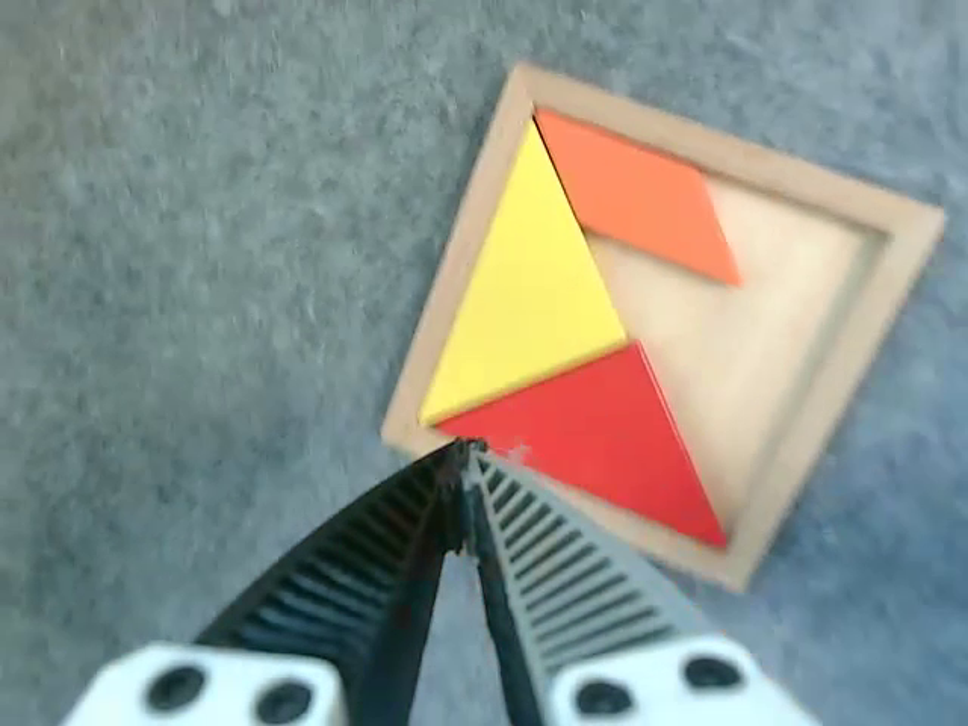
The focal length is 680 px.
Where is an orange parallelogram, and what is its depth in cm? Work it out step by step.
Pixel: (636, 198)
Opposite edges: (620, 240), (656, 150)
Size in the image = sqrt((656 - 620)^2 + (240 - 150)^2) = 97 px
Real size: about 2.6 cm
Distance = focal length * real size / size in the image = 680 * 2.6 / 97 = 18.2 cm
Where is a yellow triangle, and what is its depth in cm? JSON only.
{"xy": [522, 312], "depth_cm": 20.4}
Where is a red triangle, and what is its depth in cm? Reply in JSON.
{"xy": [598, 433], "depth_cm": 20.6}
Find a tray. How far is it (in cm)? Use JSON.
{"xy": [829, 394], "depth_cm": 19.9}
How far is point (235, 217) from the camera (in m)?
0.226
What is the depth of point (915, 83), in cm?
18.2
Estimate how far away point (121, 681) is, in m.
0.073
